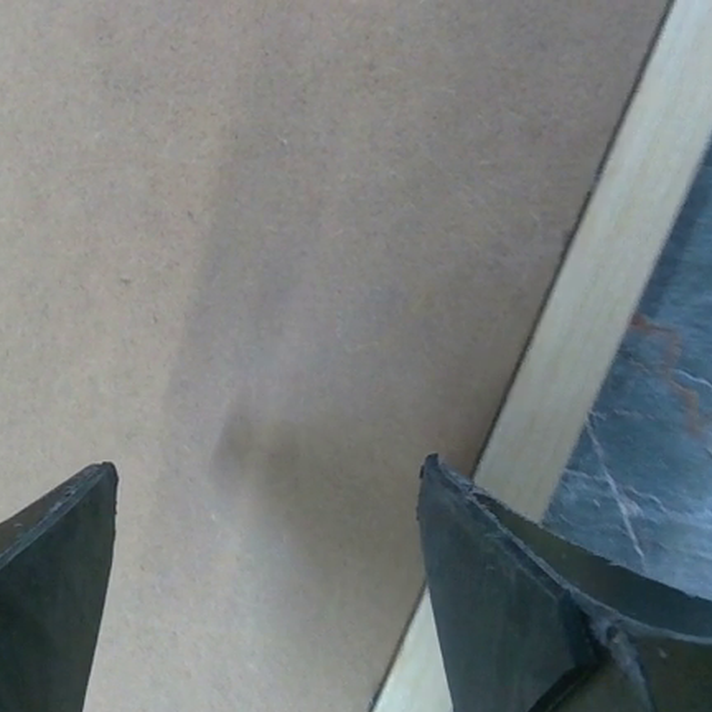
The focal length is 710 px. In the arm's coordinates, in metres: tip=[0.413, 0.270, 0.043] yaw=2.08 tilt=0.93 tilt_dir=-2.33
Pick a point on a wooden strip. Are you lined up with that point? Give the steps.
Wooden strip: at (706, 40)
Where the gripper would land if lowered straight down: (304, 466)
Gap right in the image ≈ 0.083 m
Gap up in the image ≈ 0.085 m
Image right, in the arm's axes = (cos(yaw), sin(yaw)) = (cos(2.08), sin(2.08)) = (-0.487, 0.873)
Image up, in the arm's axes = (-sin(yaw), cos(yaw)) = (-0.873, -0.487)
Move = gap right * image right + gap up * image up = 0.083 * (-0.487, 0.873) + 0.085 * (-0.873, -0.487) = (-0.115, 0.031) m
New position = tip + move = (0.413, 0.270) + (-0.115, 0.031) = (0.298, 0.301) m
Distance to move = sqrt((-0.115)^2 + 0.031^2) = 0.119 m
Lined up (within 0.02 m)? 0.119 >= 0.02, so no
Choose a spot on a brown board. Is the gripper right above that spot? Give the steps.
Brown board: at (144, 234)
Where the gripper would land if lowered straight down: (304, 466)
Gap right in the image ≈ -0.042 m
Gap up in the image ≈ 0.058 m
Image right, in the arm's axes = (cos(yaw), sin(yaw)) = (cos(2.08), sin(2.08)) = (-0.487, 0.873)
Image up, in the arm's axes = (-sin(yaw), cos(yaw)) = (-0.873, -0.487)
Move = gap right * image right + gap up * image up = -0.042 * (-0.487, 0.873) + 0.058 * (-0.873, -0.487) = (-0.030, -0.065) m
New position = tip + move = (0.413, 0.270) + (-0.030, -0.065) = (0.383, 0.205) m
Distance to move = sqrt((-0.030)^2 + (-0.065)^2) = 0.072 m
Lined up (within 0.02 m)? 0.072 >= 0.02, so no
